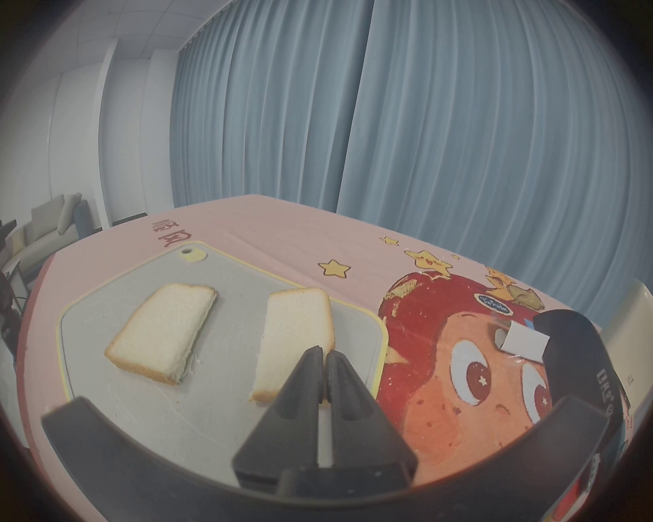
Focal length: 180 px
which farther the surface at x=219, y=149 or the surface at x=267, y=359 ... the surface at x=219, y=149
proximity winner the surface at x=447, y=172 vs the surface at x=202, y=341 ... the surface at x=202, y=341
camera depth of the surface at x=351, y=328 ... 12.5 cm
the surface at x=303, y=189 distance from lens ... 100.0 cm
